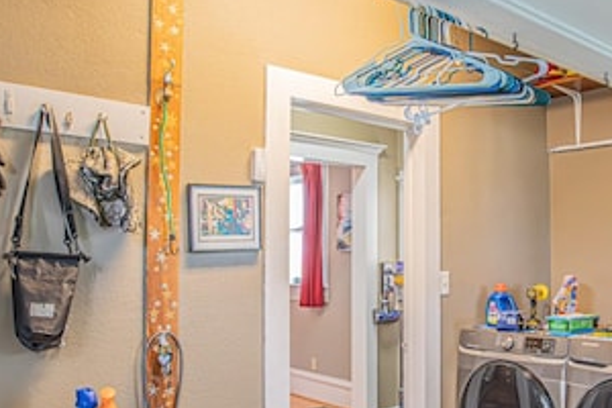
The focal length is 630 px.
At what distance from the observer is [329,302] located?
593 cm

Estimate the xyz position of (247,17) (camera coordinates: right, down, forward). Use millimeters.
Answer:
(-213, -739, 2664)

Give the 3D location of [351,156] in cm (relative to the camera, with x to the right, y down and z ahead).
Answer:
(39, -37, 510)

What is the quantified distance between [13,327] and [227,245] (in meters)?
0.77

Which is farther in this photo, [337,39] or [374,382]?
[374,382]

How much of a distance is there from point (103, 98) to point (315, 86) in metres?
0.89

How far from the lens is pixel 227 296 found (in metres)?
2.52

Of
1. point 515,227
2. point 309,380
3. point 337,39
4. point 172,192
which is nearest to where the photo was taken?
point 172,192

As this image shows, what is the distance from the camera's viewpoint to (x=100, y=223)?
2.22m

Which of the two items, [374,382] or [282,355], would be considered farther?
[374,382]

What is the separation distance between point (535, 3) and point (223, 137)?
1.27m

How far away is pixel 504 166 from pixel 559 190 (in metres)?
0.45

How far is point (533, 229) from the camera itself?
3.67m

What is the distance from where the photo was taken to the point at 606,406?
253cm

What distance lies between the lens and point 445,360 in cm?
322

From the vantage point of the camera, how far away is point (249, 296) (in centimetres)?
258

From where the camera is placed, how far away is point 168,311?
237 cm

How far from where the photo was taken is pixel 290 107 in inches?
108

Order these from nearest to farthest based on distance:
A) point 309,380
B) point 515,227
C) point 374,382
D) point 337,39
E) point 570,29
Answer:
point 570,29 → point 337,39 → point 515,227 → point 374,382 → point 309,380

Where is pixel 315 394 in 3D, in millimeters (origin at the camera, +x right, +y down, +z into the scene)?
(104, 1863, 6005)

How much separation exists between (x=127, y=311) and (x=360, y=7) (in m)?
1.74

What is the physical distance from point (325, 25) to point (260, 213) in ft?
3.04

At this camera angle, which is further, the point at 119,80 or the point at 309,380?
the point at 309,380
